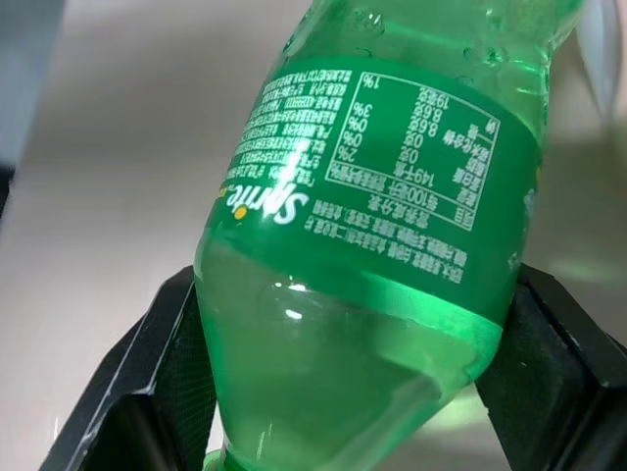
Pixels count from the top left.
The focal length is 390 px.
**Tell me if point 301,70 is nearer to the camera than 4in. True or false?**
True.

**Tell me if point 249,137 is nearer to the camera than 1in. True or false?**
False.

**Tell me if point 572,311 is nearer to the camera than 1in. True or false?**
False.

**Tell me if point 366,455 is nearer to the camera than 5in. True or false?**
True.

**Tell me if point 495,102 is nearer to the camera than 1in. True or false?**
False.

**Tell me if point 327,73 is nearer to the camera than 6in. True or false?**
True.

